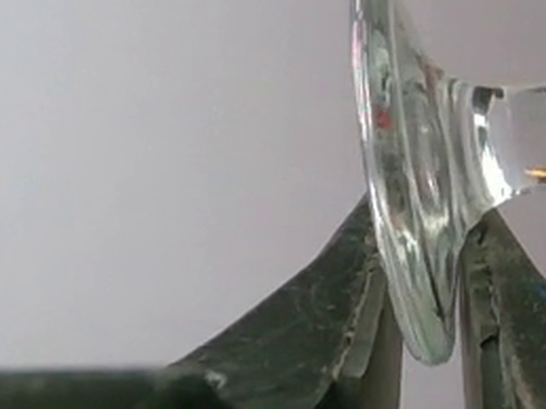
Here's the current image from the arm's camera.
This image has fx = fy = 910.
1. How far away from the viewer does pixel (224, 205) sit?
73.1 centimeters
2. Estimate the camera's range to pixel (447, 13).
76.4 centimeters
3. Give me the depth of pixel (291, 51).
74.4 centimeters
